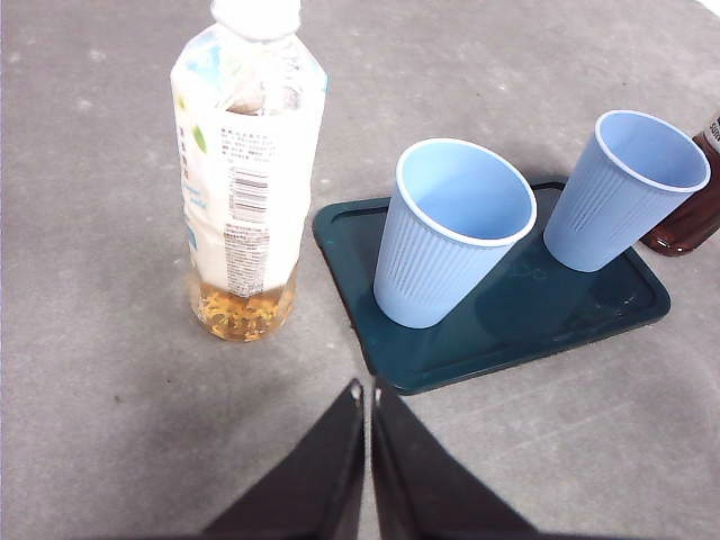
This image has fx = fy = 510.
How far from the camera would you say the pale bottle at (250, 168) is? It's roughly 7.8 inches from the lens.
depth of the point at (298, 504) 2.9 inches from the camera.
Quick check: how far is the point at (298, 504) from the pale bottle at (250, 168)? 5.8 inches
I want to know how far the point at (123, 83) is from the camera. About 17.4 inches from the camera.
I'd like the distance from the camera to the point at (637, 503). Roughly 12.4 inches.
how far apart the point at (530, 34) and the point at (341, 257) Looks like 19.0 inches.
Range to the point at (530, 34)? Its depth is about 26.5 inches.
What depth would a depth sensor at the camera report for the point at (341, 257)? Estimated at 14.7 inches.
